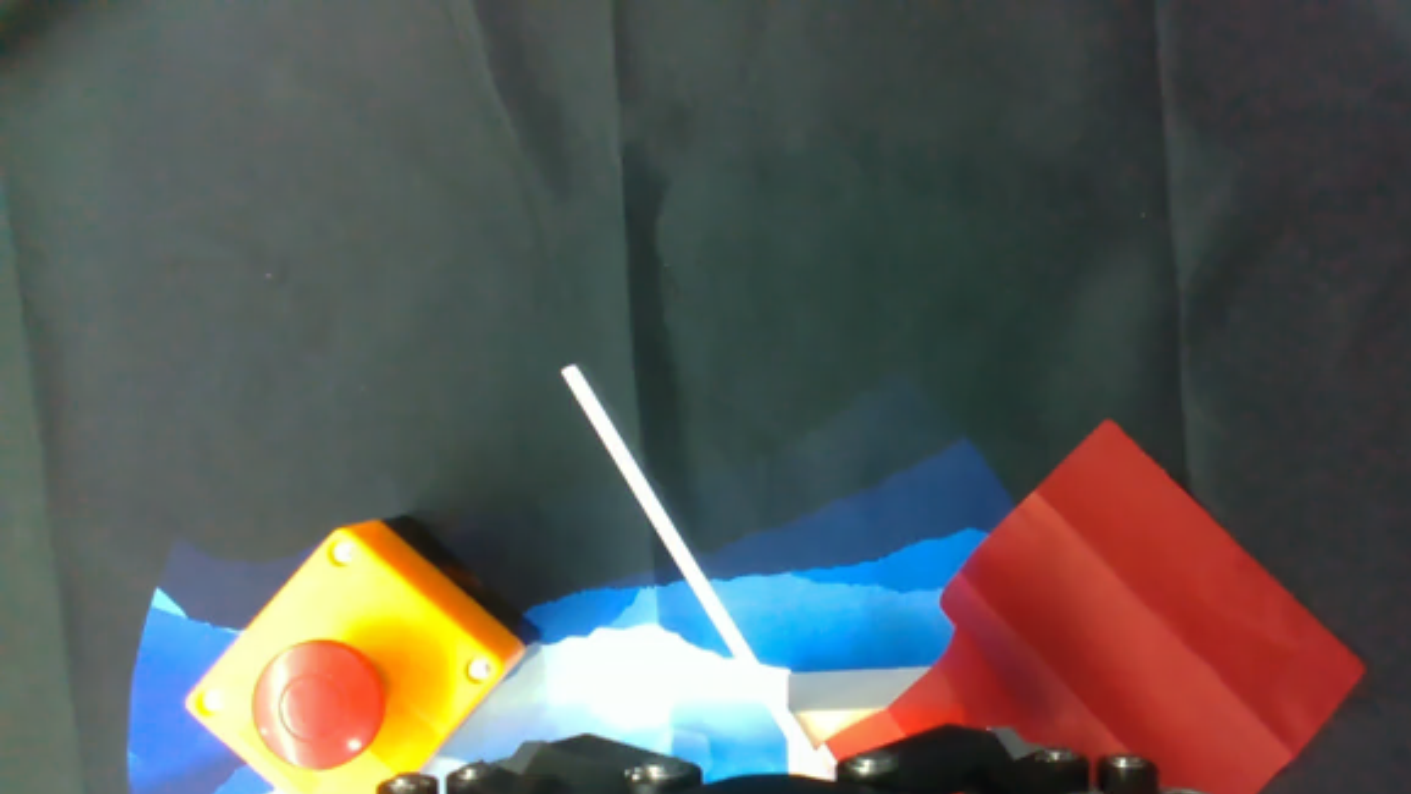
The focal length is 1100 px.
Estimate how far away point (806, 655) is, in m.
0.42
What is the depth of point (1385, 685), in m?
0.43
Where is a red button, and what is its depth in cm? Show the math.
Location: (318, 687)
Endpoints: (255, 704), (384, 704)
Apparent size = 384 - 255 = 129 px
Actual size ~ 3.9 cm
Distance from the camera = focal length * actual size / apparent size = 1100 * 3.9 / 129 = 33.3 cm
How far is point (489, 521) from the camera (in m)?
0.42
